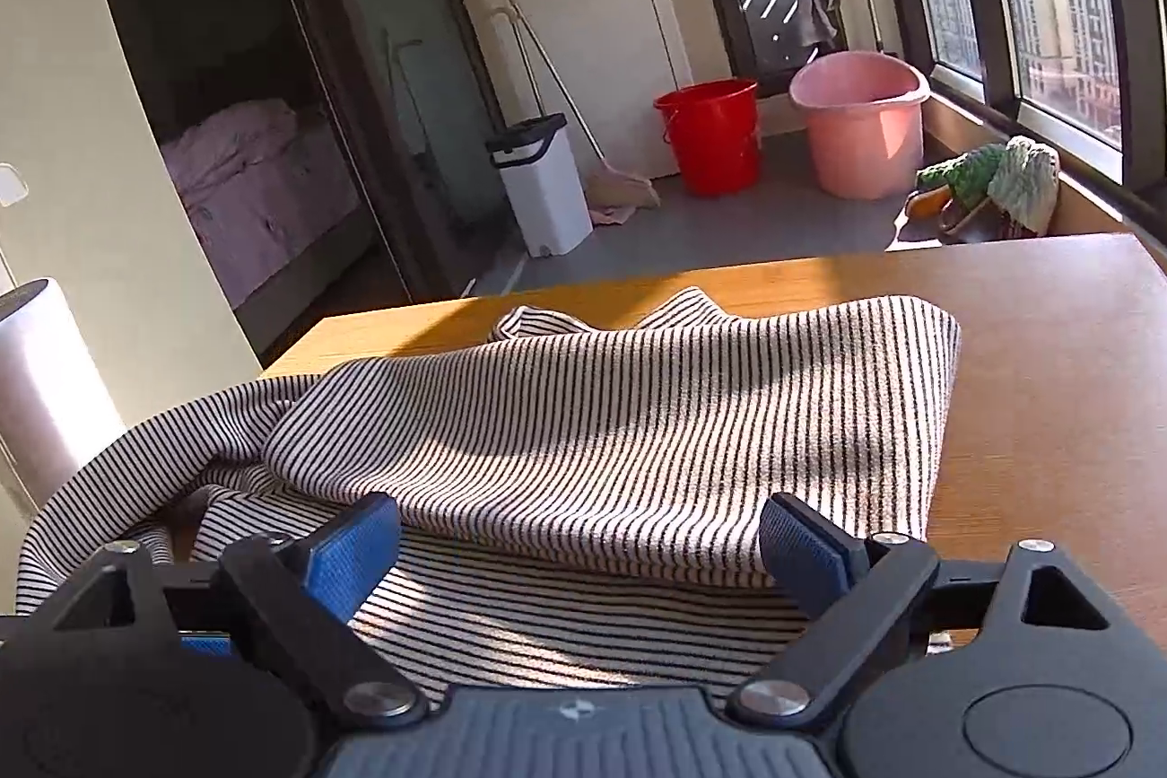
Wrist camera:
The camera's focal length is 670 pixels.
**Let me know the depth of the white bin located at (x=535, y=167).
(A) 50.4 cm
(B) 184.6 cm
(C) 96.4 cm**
B

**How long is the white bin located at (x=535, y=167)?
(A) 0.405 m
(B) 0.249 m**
A

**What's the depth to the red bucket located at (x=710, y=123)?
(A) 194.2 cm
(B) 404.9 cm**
A

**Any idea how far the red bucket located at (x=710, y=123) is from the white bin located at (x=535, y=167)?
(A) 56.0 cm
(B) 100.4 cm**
A

